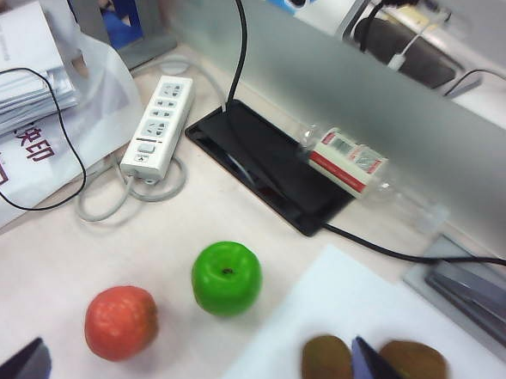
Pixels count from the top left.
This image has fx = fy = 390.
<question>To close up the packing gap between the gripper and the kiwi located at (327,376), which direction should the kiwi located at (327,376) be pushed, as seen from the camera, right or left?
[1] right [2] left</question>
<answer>[2] left</answer>
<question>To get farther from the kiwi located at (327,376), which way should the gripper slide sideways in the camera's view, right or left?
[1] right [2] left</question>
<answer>[2] left</answer>
